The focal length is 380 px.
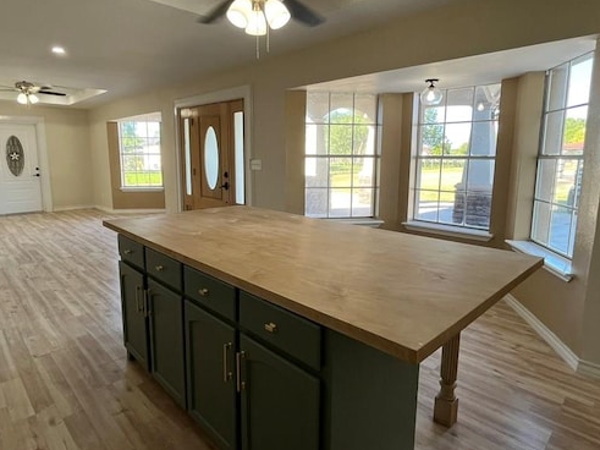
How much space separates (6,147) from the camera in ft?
24.4

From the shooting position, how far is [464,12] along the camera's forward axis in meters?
2.54

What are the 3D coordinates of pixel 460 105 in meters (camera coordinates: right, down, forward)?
(1.62, -1.21, 3.80)

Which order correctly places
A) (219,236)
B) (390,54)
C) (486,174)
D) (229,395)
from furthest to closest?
1. (486,174)
2. (390,54)
3. (219,236)
4. (229,395)

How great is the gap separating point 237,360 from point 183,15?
8.28 feet

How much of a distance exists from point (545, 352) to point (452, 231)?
1.49 meters

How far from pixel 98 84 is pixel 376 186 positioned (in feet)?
14.2

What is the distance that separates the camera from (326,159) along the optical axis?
4.21 m

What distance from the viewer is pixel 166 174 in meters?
5.95

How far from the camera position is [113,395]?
207cm

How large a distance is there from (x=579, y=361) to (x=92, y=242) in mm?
5670

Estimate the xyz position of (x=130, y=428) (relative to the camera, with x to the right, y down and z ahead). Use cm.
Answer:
(-82, 98, 183)

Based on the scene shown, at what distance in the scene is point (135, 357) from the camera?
2.34m

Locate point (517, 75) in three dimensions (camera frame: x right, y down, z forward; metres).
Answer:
(1.85, -1.28, 3.21)

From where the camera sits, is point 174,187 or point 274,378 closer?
point 274,378

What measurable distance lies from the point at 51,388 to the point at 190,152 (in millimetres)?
3827

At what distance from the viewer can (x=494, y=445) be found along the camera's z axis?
1757mm

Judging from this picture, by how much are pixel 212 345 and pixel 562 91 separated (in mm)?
3114

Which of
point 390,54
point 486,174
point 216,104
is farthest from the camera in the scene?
point 216,104

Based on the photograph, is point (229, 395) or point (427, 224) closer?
point (229, 395)

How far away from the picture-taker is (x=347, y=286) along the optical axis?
3.88 ft

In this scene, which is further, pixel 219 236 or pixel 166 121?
pixel 166 121

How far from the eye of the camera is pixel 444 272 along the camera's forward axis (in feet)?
4.40
